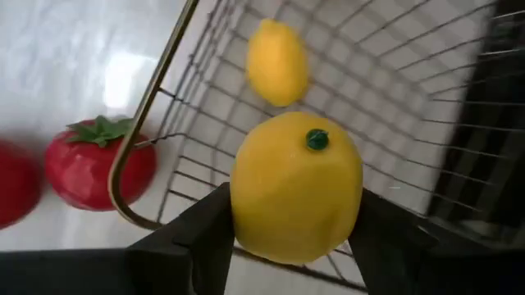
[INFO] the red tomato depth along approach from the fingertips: 2.3 inches
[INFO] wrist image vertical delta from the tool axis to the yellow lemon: 1.9 inches up
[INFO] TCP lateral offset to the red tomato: 4.6 inches to the left
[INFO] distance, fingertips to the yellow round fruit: 1.4 inches
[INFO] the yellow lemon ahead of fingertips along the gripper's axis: 4.4 inches
